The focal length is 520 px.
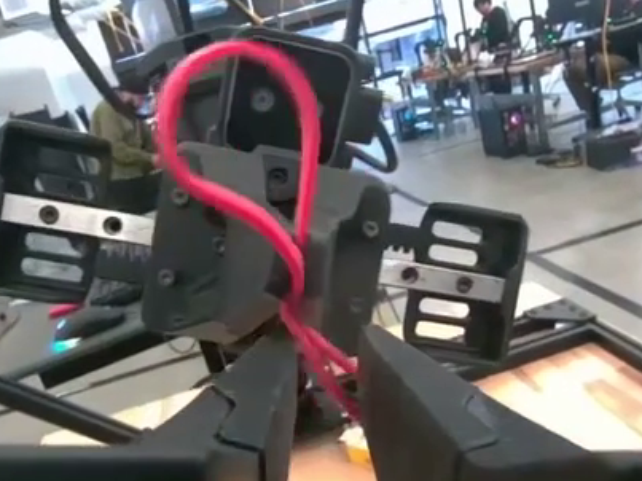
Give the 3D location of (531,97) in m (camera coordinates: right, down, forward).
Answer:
(1.880, -1.282, 4.787)

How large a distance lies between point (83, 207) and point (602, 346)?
61.4 cm

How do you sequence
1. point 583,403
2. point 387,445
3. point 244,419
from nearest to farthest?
point 244,419, point 387,445, point 583,403

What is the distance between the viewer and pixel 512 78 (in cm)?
485.3

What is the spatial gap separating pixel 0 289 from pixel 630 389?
22.78 inches

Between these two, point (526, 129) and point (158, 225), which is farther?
point (526, 129)

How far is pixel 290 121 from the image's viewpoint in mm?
194

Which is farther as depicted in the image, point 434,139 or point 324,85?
point 434,139

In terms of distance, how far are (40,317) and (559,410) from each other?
0.932 meters

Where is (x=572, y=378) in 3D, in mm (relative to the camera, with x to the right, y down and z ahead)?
(274, 151, 576)

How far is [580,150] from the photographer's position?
4.369m

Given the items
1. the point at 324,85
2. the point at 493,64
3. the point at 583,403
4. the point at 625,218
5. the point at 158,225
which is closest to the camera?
the point at 158,225

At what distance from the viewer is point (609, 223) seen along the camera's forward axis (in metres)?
3.115

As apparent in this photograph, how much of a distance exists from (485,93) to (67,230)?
528.9cm

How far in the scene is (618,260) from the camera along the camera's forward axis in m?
2.661

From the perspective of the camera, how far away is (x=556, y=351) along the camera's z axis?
2.039 ft

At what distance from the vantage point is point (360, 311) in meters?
0.164

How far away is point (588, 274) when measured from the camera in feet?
8.500

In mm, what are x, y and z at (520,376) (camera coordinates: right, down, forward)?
(226, 156, 598)

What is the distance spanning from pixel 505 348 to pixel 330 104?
0.108 m

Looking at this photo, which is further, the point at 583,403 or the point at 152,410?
the point at 152,410

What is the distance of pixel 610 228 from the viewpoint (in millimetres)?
3062

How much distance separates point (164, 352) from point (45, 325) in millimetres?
254
